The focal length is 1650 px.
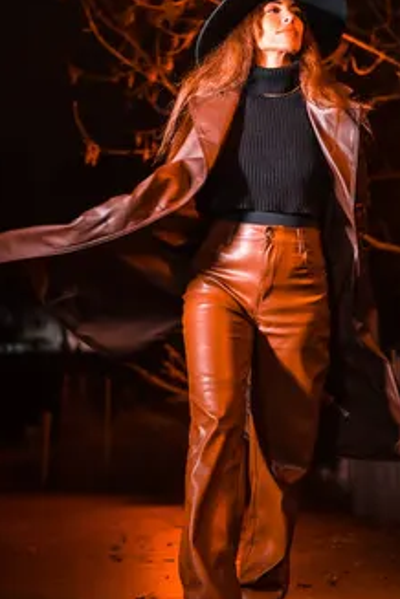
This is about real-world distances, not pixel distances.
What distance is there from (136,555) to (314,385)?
3009 millimetres

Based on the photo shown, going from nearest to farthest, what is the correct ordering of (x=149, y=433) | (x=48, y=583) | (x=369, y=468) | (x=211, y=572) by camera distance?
(x=211, y=572), (x=48, y=583), (x=369, y=468), (x=149, y=433)

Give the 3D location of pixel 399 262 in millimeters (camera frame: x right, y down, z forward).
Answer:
(2081, -383, 17241)

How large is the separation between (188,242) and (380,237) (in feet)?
35.1

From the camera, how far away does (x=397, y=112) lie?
16.0 metres

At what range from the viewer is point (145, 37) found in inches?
538

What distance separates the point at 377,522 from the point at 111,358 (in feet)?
14.3

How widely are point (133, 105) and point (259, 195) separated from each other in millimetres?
8763

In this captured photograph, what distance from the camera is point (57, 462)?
18.2 m

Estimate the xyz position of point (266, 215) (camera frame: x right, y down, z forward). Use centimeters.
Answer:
(22, -28, 552)

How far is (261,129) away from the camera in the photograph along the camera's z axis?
5.59 metres

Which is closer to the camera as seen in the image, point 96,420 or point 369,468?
point 369,468

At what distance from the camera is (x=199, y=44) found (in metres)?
5.88

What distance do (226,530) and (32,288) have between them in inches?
46.5

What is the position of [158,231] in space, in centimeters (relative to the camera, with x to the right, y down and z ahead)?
(-14, -23, 558)

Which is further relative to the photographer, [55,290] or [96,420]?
[96,420]

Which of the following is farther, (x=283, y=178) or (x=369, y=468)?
(x=369, y=468)

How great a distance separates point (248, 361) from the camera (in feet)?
18.0

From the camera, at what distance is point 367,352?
5795 millimetres

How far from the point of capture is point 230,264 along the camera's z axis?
551cm

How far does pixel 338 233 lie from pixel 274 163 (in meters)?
0.39

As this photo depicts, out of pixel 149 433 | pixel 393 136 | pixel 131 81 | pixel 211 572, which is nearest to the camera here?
pixel 211 572

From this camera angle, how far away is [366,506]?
10.8 m
